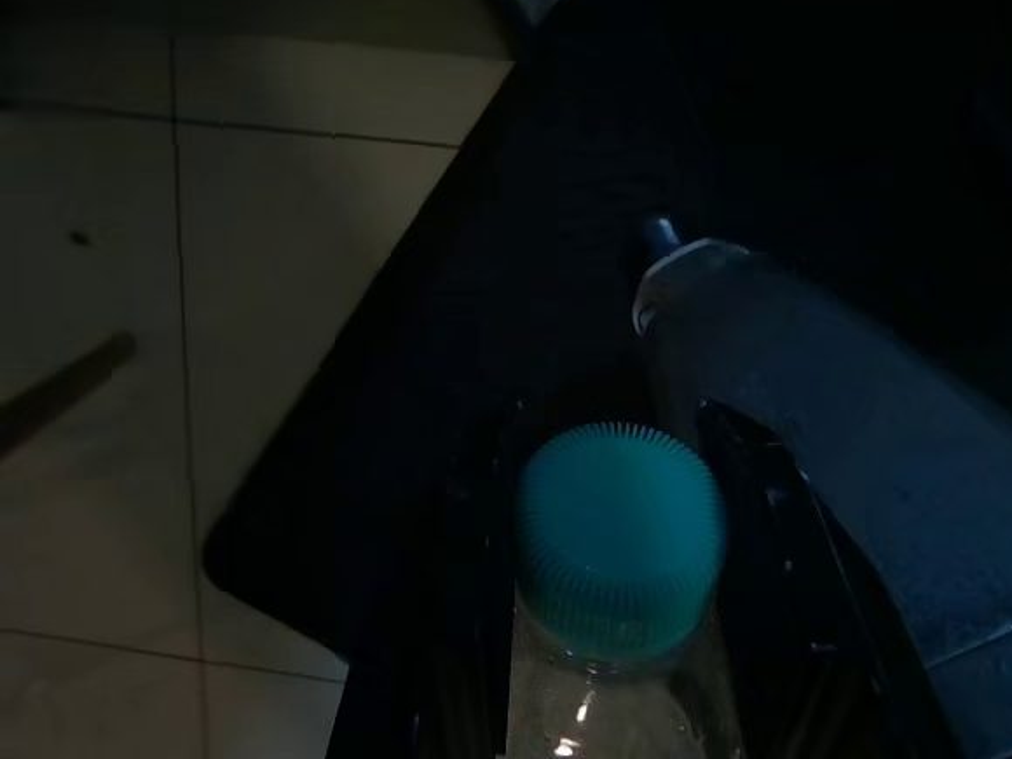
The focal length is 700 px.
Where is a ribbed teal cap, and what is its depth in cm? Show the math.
Location: (618, 505)
Edges: (621, 424), (621, 662)
Apparent size = 662 − 424 = 238 px
Actual size ≈ 3.0 cm
Depth = focal length × actual size / apparent size = 700 × 3.0 / 238 = 8.8 cm
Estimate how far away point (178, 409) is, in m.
0.689
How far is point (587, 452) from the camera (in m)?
0.092
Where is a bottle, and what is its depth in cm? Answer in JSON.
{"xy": [618, 663], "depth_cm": 8.5}
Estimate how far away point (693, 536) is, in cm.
8.5
